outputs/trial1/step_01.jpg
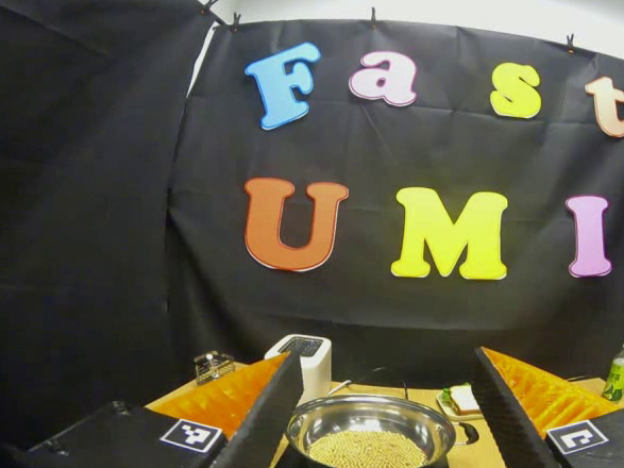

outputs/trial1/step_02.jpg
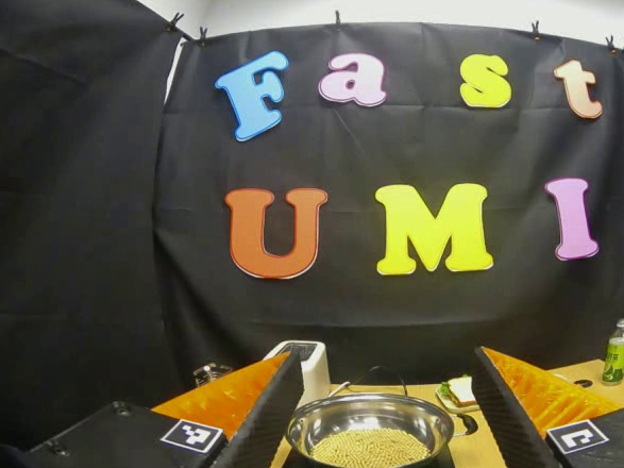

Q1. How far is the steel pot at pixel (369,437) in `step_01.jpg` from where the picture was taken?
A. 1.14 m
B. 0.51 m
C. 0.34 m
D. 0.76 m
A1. B.

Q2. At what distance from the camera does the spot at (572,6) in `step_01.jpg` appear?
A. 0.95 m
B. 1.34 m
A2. A.

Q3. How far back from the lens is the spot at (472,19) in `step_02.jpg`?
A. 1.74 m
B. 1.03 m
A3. B.

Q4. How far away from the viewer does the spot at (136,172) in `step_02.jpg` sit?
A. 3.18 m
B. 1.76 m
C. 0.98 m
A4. C.

